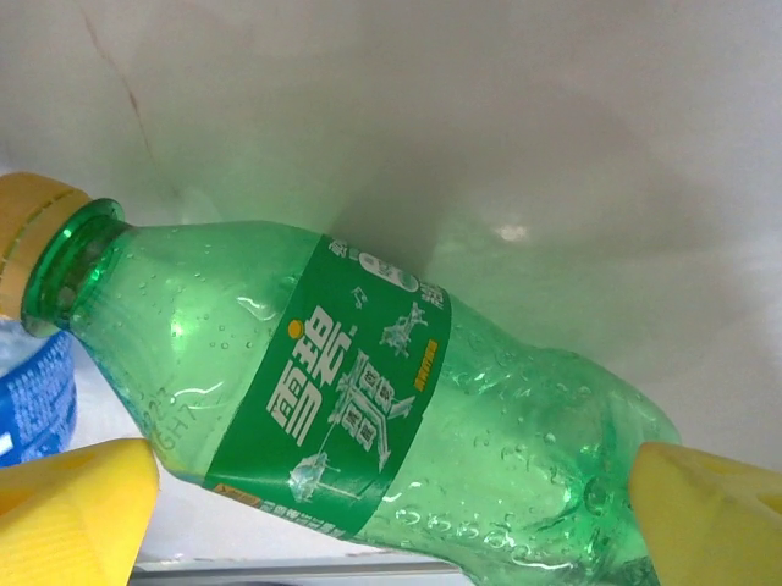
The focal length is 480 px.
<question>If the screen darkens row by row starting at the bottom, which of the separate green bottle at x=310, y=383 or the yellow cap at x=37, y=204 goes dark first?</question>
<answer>the separate green bottle</answer>
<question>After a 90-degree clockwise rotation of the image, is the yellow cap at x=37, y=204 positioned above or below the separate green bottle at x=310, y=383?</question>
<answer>above</answer>
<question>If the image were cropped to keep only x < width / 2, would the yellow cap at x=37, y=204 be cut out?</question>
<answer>no</answer>
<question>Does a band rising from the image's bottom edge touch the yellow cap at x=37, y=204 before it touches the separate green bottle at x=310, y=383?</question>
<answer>no</answer>
